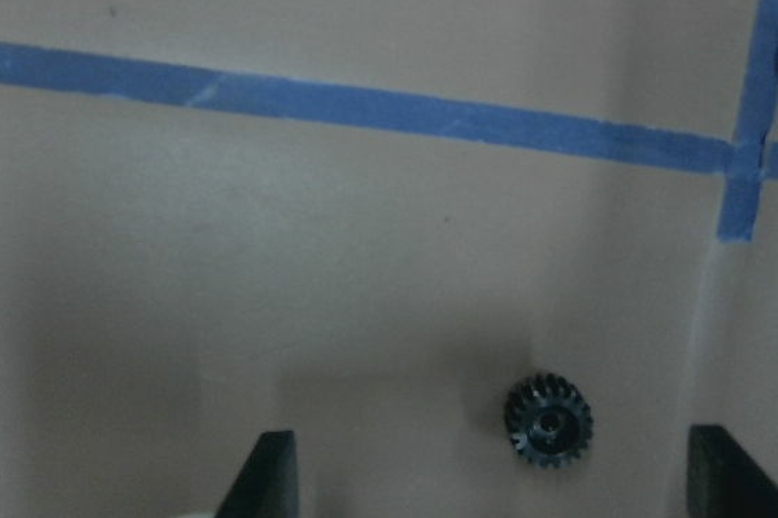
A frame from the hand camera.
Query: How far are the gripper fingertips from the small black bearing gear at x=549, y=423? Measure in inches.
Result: 0.6
